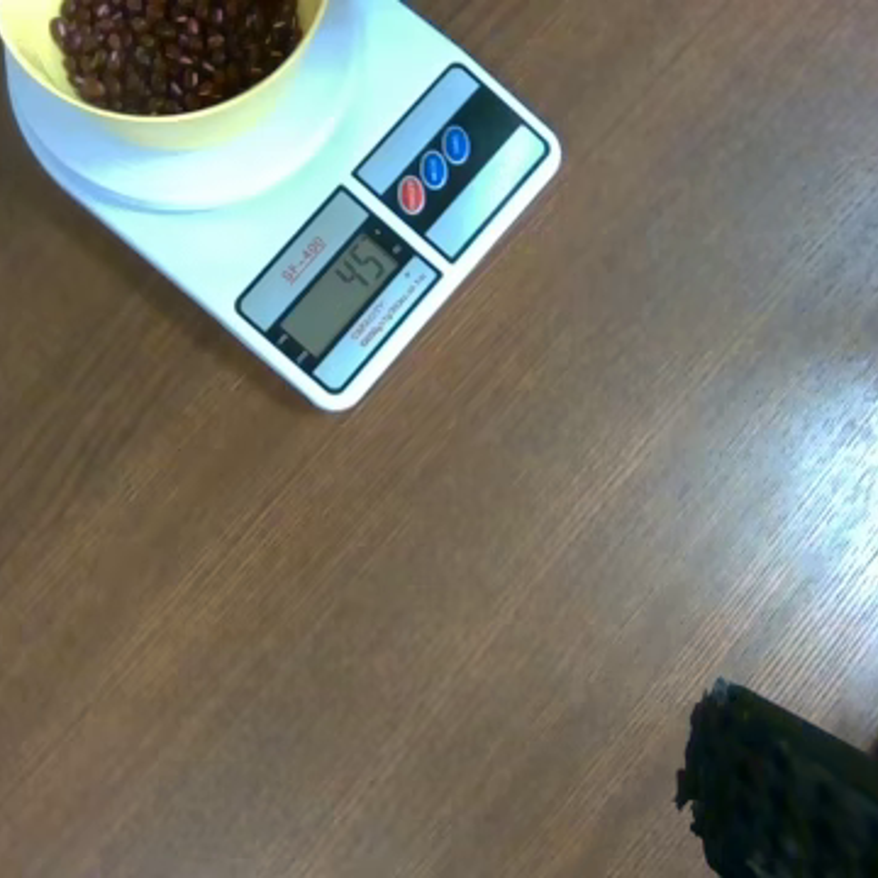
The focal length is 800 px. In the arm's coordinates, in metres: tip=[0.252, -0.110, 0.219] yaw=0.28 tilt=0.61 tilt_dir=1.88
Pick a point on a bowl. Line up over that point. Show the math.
Bowl: pixel (196, 130)
Where the gripper would land: (341, 609)
Offset right in the image ≈ -0.051 m
Offset up in the image ≈ 0.166 m
Image right, in the arm's axes = (cos(yaw), sin(yaw)) = (cos(0.28), sin(0.28)) = (0.961, 0.276)
Image up, in the arm's axes = (-sin(yaw), cos(yaw)) = (-0.276, 0.961)
Move = offset right × image right + offset up × image up = -0.051 × (0.961, 0.276) + 0.166 × (-0.276, 0.961) = (-0.095, 0.145) m
Target = tip + move = (0.252, -0.110) + (-0.095, 0.145) = (0.157, 0.035) m
Distance to move = √((-0.095)² + 0.145²) = 0.173 m
Already lined up (within 0.02 m)? 0.173 ≥ 0.02, so no
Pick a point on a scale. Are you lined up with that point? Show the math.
Scale: pixel (320, 228)
Where the gripper would land: (341, 609)
Offset right in the image ≈ -0.009 m
Offset up in the image ≈ 0.152 m
Image right, in the arm's axes = (cos(yaw), sin(yaw)) = (cos(0.28), sin(0.28)) = (0.961, 0.276)
Image up, in the arm's axes = (-sin(yaw), cos(yaw)) = (-0.276, 0.961)
Move = offset right × image right + offset up × image up = -0.009 × (0.961, 0.276) + 0.152 × (-0.276, 0.961) = (-0.051, 0.144) m
Target = tip + move = (0.252, -0.110) + (-0.051, 0.144) = (0.201, 0.034) m
Distance to move = √((-0.051)² + 0.144²) = 0.153 m
Lined up (within 0.02 m)? 0.153 ≥ 0.02, so no
